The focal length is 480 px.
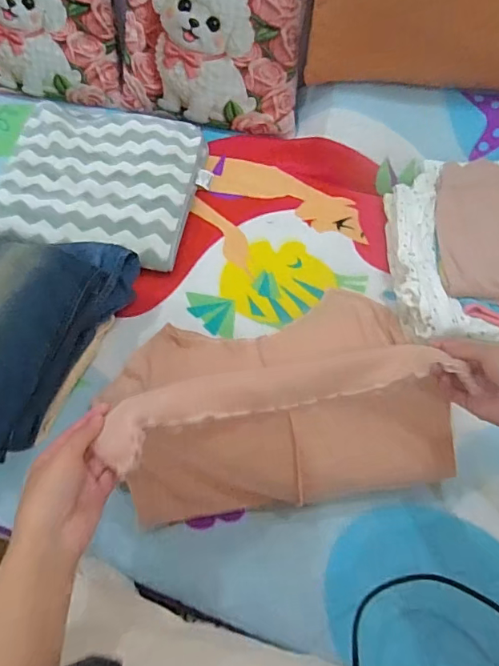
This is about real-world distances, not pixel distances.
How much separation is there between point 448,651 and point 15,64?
46.61 inches

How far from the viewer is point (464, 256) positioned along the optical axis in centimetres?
67.7

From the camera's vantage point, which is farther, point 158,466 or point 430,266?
point 430,266

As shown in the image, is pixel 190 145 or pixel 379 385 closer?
pixel 379 385

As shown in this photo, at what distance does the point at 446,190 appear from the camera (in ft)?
2.469

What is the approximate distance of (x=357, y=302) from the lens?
0.715 m

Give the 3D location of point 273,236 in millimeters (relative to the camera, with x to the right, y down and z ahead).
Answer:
(41, -168, 797)

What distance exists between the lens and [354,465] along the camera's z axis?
56.7 centimetres

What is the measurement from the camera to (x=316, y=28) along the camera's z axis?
763 mm

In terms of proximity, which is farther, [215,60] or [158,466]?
[215,60]

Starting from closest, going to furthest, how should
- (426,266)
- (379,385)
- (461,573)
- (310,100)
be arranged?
(379,385), (461,573), (426,266), (310,100)

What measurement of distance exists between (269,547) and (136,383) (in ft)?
0.850

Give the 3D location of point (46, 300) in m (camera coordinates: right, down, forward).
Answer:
(-0.247, -0.043, 0.580)

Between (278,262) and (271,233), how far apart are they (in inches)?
2.54

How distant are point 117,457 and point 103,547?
0.224m

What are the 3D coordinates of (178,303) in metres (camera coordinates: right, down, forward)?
(-0.110, -0.050, 0.742)

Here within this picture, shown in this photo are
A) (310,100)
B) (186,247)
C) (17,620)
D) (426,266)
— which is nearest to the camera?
(17,620)

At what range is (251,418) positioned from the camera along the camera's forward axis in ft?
1.617

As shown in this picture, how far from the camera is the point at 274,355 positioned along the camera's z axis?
68.7cm

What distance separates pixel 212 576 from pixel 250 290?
14.85 inches

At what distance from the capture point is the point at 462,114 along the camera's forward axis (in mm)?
767

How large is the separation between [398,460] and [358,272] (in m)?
0.309

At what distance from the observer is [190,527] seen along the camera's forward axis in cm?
60.1
